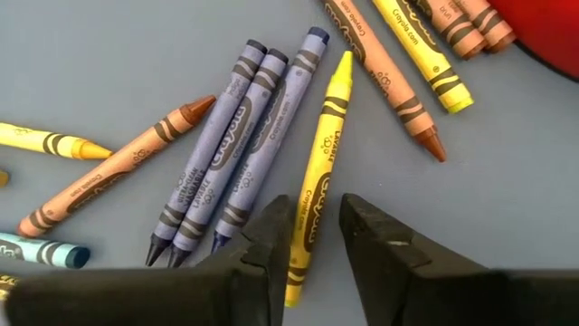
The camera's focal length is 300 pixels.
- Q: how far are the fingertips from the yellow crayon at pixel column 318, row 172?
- Roughly 1.7 cm.
